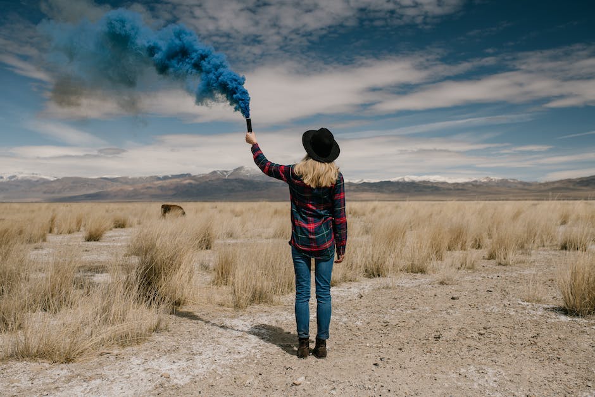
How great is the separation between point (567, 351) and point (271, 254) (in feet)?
15.1

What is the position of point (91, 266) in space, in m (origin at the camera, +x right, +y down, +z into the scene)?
(-4.28, 1.42, 8.22)

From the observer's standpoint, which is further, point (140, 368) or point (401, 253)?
point (401, 253)

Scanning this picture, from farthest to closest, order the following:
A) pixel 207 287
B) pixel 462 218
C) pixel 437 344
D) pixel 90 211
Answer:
pixel 90 211, pixel 462 218, pixel 207 287, pixel 437 344

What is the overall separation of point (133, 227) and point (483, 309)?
1475 centimetres

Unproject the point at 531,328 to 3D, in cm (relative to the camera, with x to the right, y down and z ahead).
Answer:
(274, 152, 464)

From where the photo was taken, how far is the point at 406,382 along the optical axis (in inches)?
135

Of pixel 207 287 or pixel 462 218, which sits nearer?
pixel 207 287

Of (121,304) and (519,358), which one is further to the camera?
(121,304)

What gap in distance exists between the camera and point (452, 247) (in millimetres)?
10258

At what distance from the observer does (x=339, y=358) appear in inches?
157

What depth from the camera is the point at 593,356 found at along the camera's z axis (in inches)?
152

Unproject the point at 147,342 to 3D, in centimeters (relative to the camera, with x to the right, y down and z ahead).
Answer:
(-165, 158, 435)

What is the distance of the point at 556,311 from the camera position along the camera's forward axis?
5188mm

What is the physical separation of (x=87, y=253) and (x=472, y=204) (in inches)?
922

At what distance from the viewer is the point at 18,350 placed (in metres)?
3.81

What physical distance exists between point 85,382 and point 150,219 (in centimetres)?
1568

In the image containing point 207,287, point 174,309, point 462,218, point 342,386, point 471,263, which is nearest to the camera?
point 342,386

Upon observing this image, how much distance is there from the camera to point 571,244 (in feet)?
32.5

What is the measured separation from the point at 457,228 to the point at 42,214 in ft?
57.2

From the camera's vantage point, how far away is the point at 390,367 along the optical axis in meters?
3.74

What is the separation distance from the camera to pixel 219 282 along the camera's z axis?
7.04m

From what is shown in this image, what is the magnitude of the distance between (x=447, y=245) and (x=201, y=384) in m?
7.98
